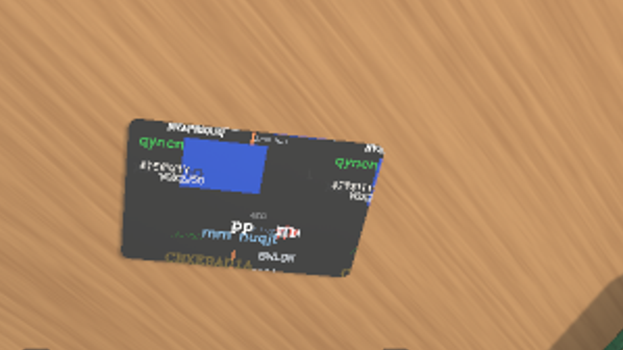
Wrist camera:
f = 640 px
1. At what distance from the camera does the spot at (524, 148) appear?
0.234m from the camera.
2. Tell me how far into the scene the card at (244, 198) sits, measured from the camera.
0.223m, roughly.
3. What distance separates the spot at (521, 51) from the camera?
I'd say 0.218m.
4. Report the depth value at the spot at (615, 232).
0.256m or so.
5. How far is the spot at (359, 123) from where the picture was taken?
The depth is 0.219m.
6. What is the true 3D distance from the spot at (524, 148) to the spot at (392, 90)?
Somewhere around 0.052m.
